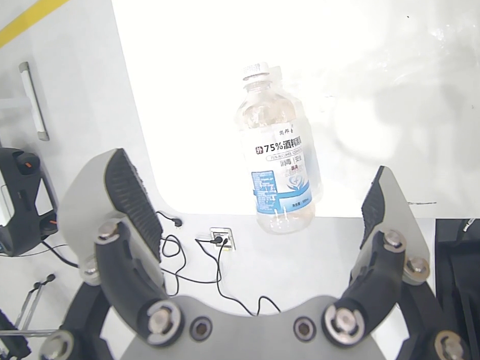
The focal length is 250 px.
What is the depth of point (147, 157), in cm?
123.4
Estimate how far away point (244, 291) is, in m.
1.155
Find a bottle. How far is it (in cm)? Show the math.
Pixel: (266, 119)
Edge pixels: (254, 64), (291, 232)
Size in pixels = √((291 - 254)² + (232 - 64)²) = 172 px
Real size ≈ 17.7 cm
Depth = focal length × real size / size in pixels = 250 × 17.7 / 172 = 25.7 cm
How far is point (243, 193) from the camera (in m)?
0.334
